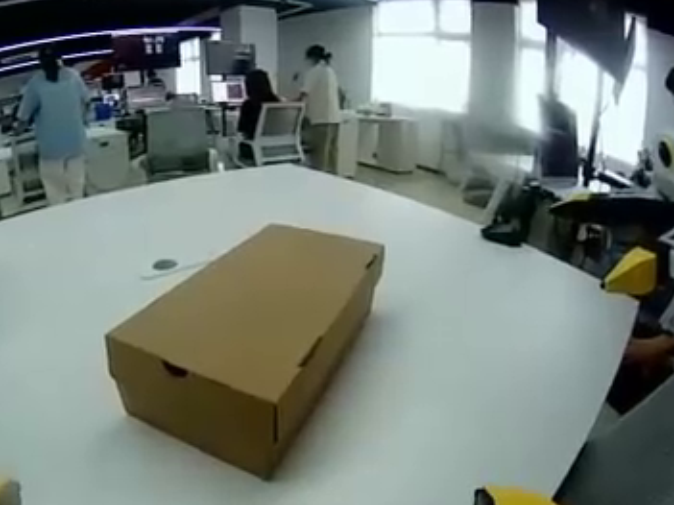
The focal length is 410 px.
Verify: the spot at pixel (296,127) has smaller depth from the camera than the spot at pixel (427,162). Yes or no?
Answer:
yes
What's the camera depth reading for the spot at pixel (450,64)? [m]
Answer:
I'd estimate 4.51 m.
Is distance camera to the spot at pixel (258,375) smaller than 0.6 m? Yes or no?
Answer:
yes
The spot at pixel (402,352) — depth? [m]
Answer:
The spot at pixel (402,352) sits about 0.45 m away.
